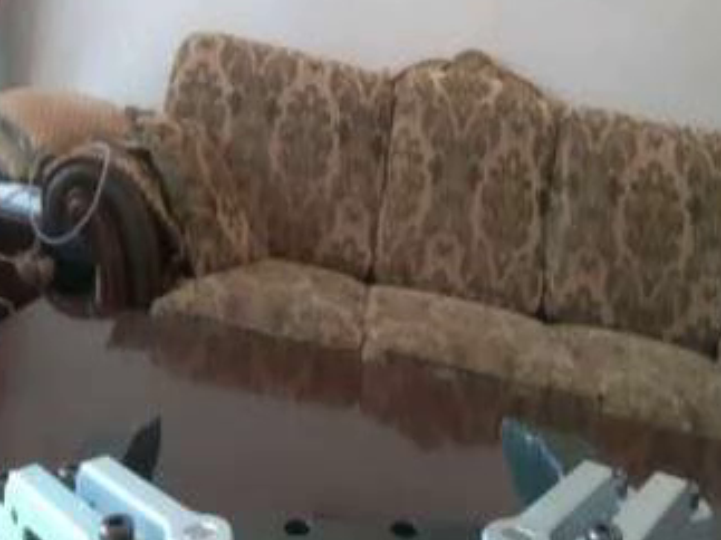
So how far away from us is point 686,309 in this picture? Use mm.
2368
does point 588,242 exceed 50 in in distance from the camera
yep
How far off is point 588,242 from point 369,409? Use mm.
1383
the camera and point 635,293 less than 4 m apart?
yep
